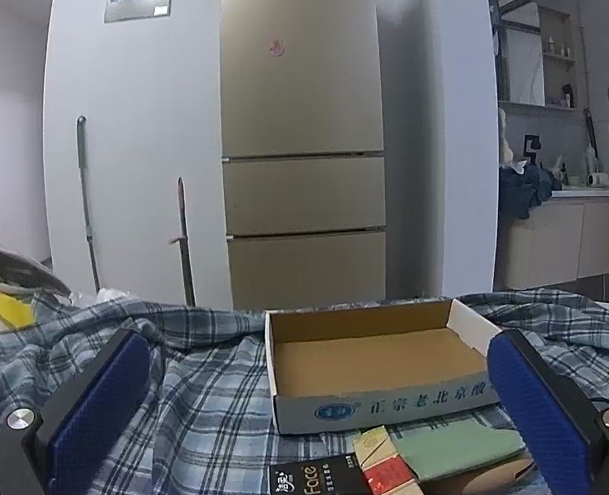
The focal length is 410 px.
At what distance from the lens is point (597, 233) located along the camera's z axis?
59.87 inches

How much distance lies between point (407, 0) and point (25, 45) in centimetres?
313.8

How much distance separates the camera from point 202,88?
164.0 centimetres

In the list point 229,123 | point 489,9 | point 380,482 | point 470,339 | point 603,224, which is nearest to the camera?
point 380,482

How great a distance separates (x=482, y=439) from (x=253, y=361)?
27.5 centimetres

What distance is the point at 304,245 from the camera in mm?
1319

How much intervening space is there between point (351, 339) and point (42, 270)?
0.476 meters

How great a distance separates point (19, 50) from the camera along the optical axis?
252.0 centimetres

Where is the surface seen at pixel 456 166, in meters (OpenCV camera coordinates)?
(0.556, -0.291, 1.395)

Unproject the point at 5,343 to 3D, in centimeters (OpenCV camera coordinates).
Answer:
(-33.0, 11.3, 35.3)

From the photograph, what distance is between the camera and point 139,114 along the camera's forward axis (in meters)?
1.629

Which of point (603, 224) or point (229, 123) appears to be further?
point (603, 224)

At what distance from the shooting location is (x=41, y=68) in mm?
2806

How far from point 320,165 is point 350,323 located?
0.860 meters

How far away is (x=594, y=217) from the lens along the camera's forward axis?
149.5cm

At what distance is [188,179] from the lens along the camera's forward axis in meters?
1.711

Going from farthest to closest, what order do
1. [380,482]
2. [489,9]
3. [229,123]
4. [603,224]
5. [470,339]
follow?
[603,224]
[489,9]
[229,123]
[470,339]
[380,482]

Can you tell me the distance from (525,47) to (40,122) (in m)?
3.678

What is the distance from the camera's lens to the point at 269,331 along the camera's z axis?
425 millimetres

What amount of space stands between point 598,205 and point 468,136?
767mm

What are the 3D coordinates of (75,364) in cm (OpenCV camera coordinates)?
(-24.0, 12.6, 36.6)

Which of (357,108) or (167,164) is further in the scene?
(167,164)

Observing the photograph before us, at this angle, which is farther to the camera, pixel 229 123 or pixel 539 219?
pixel 539 219
